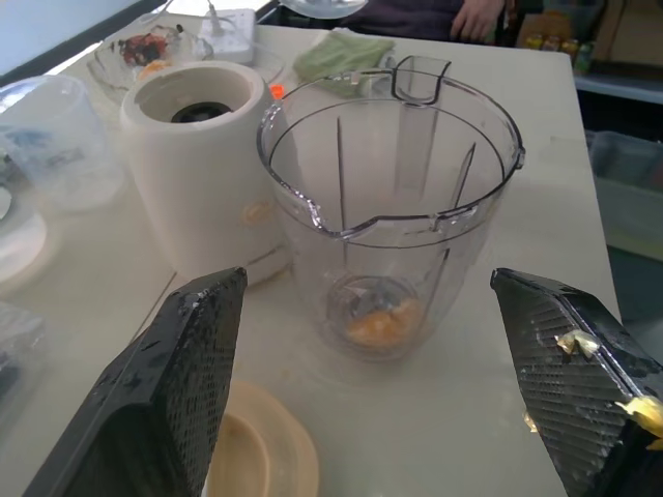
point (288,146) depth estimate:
24.2 centimetres
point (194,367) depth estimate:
6.8 centimetres
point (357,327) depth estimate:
28.2 centimetres
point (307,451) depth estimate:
25.1 centimetres
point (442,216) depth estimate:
16.1 centimetres
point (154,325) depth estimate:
7.0 centimetres
